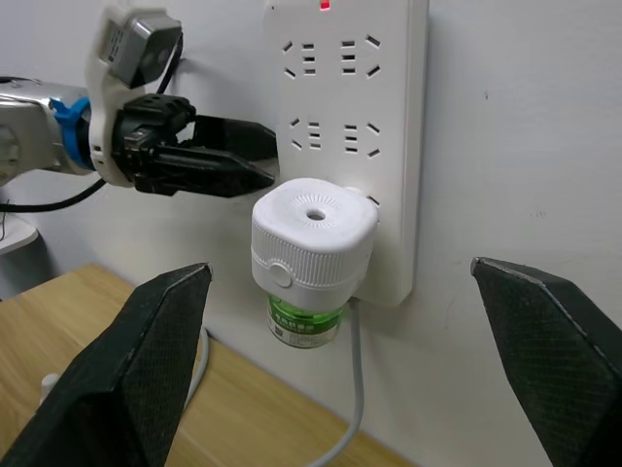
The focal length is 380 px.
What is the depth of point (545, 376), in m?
0.073
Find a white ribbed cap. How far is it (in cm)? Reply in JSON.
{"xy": [314, 226], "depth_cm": 18.4}
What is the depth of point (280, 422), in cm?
35.5
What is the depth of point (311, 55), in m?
0.212
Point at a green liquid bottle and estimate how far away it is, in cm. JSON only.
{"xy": [298, 328], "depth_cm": 21.0}
